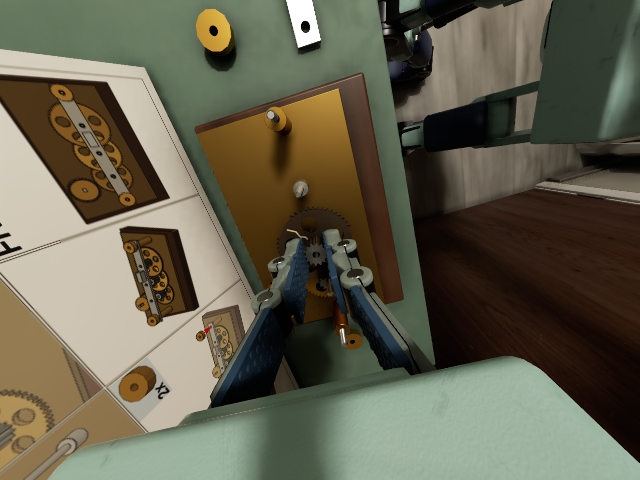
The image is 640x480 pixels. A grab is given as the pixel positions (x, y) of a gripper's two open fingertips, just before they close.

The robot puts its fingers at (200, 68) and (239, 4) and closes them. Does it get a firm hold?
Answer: Yes

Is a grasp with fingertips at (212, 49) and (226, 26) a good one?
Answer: No

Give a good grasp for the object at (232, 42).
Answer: [[200, 61], [239, 13]]

